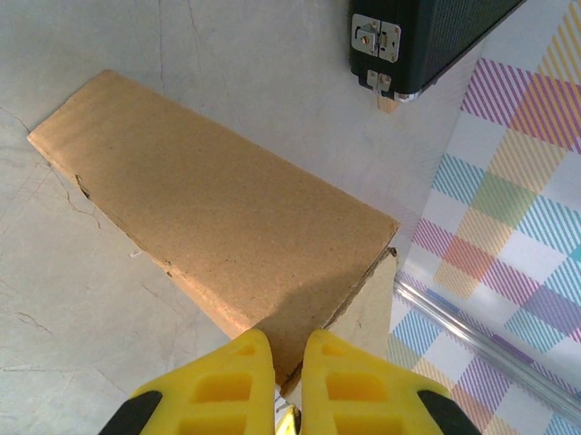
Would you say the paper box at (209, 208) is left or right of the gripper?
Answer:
From what I can see, left.
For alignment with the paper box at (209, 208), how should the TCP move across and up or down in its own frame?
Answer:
It's 2.5 cm left and 2.4 cm up in the gripper's frame.
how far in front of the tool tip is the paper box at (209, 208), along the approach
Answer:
The paper box at (209, 208): 3.8 cm.
